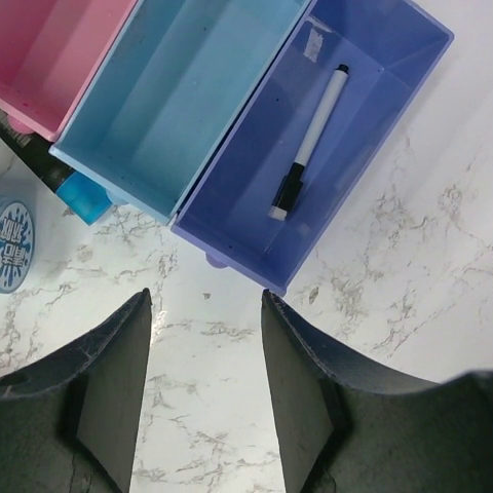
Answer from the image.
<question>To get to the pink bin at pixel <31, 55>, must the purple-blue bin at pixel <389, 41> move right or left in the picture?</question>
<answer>Left.</answer>
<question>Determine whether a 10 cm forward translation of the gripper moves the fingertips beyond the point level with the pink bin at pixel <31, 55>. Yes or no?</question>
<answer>No.</answer>
